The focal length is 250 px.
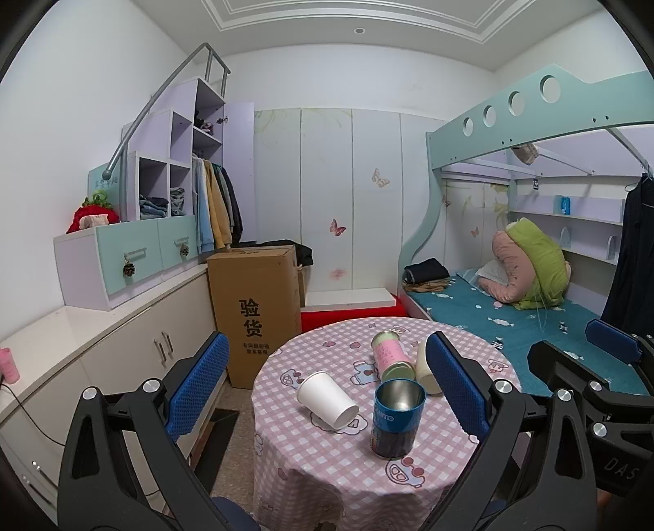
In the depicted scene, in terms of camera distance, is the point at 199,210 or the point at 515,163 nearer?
the point at 199,210

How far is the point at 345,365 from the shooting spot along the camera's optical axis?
20.46 inches

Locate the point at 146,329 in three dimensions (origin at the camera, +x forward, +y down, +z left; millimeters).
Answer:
(688, 233, 632)

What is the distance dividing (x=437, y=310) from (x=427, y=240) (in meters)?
0.722

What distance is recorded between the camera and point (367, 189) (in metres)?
1.848

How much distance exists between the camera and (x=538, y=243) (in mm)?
1247

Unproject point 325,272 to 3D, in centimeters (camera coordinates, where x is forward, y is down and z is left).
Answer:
(196.3, 7.7, 1.0)

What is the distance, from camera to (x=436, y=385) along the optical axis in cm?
37.9

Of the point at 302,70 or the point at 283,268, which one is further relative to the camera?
the point at 302,70

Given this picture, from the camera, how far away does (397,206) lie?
6.167 feet

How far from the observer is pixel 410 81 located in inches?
66.02

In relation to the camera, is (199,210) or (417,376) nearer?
(417,376)

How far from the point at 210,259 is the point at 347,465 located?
1.151m

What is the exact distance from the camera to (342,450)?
0.292 metres

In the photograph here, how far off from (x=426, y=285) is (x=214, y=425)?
1.632 m

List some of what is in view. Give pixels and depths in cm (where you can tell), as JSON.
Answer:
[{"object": "round table", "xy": [327, 469], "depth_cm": 25.7}, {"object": "cream cup", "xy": [425, 369]}, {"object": "white cabinet counter", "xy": [82, 326]}, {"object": "white paper cup", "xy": [327, 400], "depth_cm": 34.5}, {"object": "pink canister", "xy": [390, 360], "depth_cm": 42.7}, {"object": "blue metal cup", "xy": [396, 416], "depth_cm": 24.6}]

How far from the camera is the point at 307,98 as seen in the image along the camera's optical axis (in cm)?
169.4

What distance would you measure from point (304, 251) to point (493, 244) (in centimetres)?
143.3
